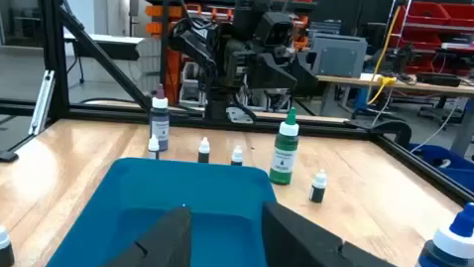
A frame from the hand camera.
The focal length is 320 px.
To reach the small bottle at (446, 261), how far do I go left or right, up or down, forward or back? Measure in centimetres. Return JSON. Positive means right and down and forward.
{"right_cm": 18.4, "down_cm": 10.6, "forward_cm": 10.8}
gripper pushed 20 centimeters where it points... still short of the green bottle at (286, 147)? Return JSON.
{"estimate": true}
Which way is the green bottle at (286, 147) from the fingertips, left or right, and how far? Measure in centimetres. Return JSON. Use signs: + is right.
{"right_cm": 12.7}
